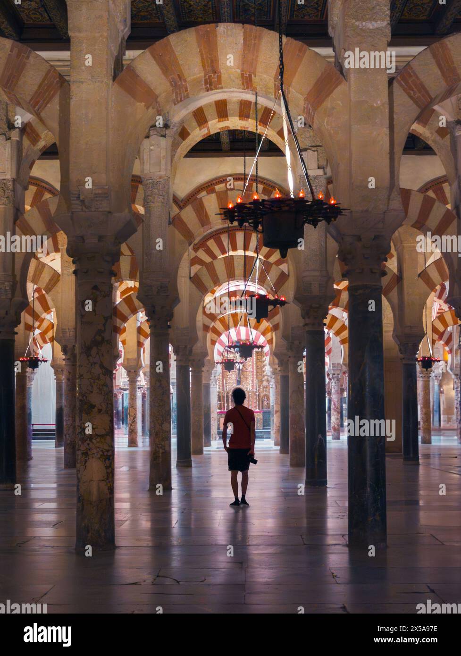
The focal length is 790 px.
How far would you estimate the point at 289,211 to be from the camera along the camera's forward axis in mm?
5277

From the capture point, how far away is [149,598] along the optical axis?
3.46 meters

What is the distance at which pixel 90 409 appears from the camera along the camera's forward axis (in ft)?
15.7

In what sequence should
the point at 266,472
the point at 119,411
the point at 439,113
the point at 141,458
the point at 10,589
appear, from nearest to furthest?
the point at 10,589 < the point at 439,113 < the point at 266,472 < the point at 141,458 < the point at 119,411

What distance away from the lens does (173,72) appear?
17.1 ft

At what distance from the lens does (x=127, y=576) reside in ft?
12.9

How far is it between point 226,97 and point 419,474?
5.27 metres

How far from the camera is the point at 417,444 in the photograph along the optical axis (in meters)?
11.9

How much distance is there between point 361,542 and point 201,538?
103cm

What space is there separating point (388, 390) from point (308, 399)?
5.96 m

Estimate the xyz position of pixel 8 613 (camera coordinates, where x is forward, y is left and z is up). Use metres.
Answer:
(3.24, 0.91, -1.17)

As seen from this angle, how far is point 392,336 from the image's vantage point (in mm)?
13750

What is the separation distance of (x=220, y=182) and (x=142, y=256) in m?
3.46

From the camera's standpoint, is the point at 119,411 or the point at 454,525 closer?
the point at 454,525

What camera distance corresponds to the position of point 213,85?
5.61 m

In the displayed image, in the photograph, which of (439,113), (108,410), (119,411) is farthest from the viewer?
(119,411)

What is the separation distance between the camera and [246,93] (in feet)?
24.8

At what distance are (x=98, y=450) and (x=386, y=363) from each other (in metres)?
10.3

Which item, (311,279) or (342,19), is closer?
(342,19)

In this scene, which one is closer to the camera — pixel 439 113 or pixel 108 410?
pixel 108 410

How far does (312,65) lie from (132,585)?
135 inches

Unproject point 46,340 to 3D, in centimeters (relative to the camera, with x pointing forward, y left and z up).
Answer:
(2289, 532, -36)

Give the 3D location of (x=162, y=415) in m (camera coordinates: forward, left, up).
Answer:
(8.31, 0.71, -0.92)
